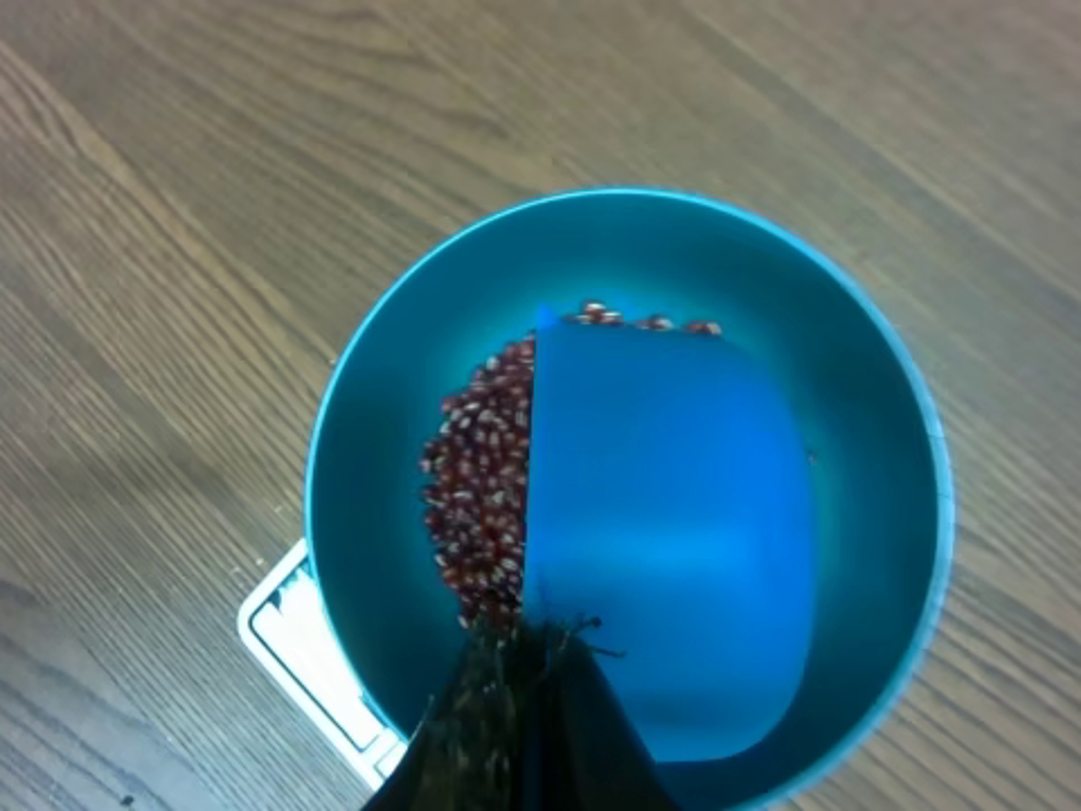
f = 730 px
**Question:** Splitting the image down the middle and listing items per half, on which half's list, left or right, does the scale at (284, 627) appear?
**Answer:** left

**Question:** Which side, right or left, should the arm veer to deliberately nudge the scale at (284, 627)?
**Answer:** left

